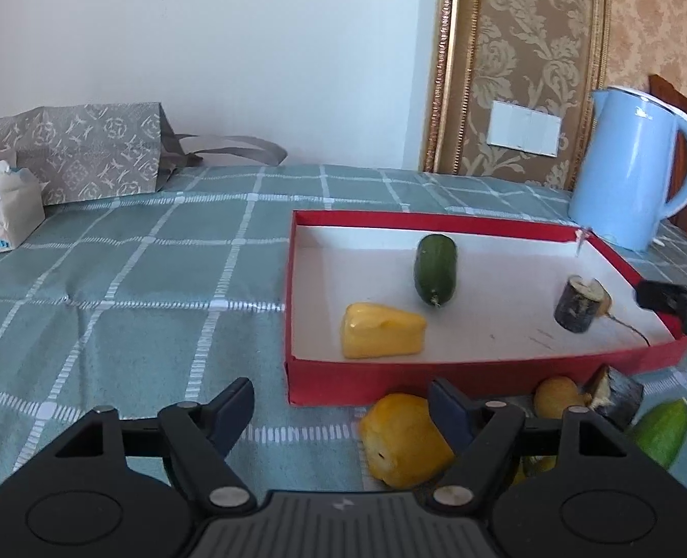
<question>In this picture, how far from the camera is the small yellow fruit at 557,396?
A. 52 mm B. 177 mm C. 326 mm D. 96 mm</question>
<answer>B</answer>
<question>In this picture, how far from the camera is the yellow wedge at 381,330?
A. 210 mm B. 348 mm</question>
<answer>A</answer>
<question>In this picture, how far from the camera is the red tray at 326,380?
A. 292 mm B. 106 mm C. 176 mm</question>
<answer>C</answer>
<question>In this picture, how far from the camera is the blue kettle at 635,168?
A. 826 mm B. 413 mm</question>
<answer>B</answer>
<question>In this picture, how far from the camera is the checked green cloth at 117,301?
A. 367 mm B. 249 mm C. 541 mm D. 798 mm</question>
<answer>B</answer>
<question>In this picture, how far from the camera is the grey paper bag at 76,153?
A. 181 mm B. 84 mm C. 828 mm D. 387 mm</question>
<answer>D</answer>
